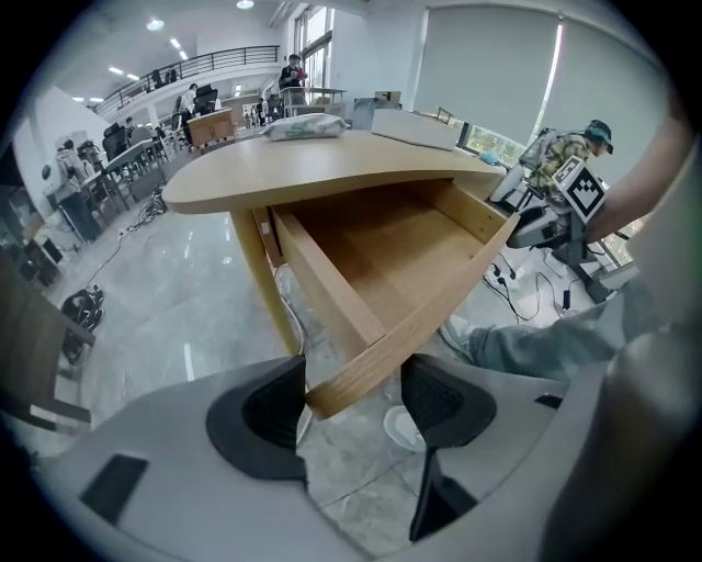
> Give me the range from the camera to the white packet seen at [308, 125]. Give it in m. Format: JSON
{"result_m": 0.292}
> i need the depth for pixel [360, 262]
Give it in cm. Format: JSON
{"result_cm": 22.3}
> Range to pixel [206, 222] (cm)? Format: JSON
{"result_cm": 87.0}
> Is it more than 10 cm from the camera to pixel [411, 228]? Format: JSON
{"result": true}
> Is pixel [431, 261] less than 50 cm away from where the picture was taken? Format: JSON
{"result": true}
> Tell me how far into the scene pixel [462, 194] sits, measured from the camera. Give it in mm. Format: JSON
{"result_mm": 278}
